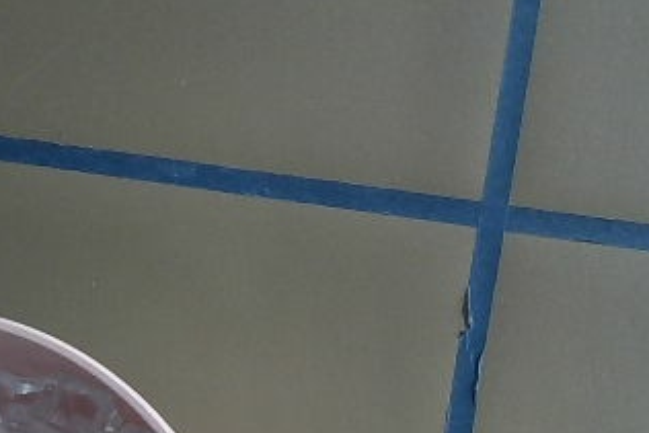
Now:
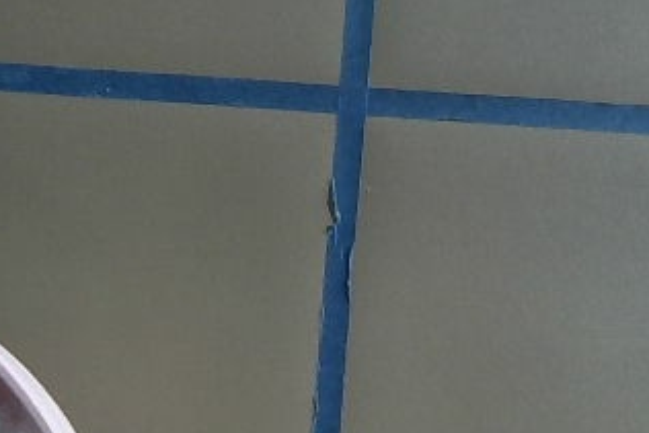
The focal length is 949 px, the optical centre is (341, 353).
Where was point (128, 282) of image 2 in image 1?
[268, 368]
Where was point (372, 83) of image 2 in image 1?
[513, 201]
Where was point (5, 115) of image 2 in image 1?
[170, 207]
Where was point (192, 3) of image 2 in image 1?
[351, 117]
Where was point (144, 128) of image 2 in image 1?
[297, 227]
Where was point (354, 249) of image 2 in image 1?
[484, 355]
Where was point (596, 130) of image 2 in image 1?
out of view
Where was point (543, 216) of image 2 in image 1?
out of view
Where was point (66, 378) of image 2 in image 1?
out of view
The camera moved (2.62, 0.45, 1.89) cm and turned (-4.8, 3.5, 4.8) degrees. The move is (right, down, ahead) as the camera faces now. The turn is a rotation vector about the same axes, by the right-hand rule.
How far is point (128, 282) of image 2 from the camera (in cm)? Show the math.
Same point in image 1: (268, 368)
Lens distortion: small
Corrected for the turn = (268, 368) rotated by (4.8, -3.5, -4.8) degrees = (207, 297)
Parallax in x = 207 - 128 = 79 px
Pixels from centre = 207 - 341 = -134 px
Depth = (focal length * move right - pixels from centre * move ahead) / parallax = (949 * 2.62 - (-134) * 1.89) / 79 = (2486.38 - (-253.26)) / 79 = 2739.64 / 79 = 34.7 cm
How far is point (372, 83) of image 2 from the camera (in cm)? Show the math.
Same point in image 1: (513, 201)
Lens distortion: small
Corrected for the turn = (513, 201) rotated by (4.8, -3.5, -4.8) degrees = (440, 108)
Parallax in x = 440 - 372 = 68 px
Pixels from centre = 440 - 341 = 99 px
Depth = (focal length * move right - pixels from centre * move ahead) / parallax = (949 * 2.62 - 99 * 1.89) / 68 = (2486.38 - 187.11) / 68 = 2299.27 / 68 = 33.8 cm
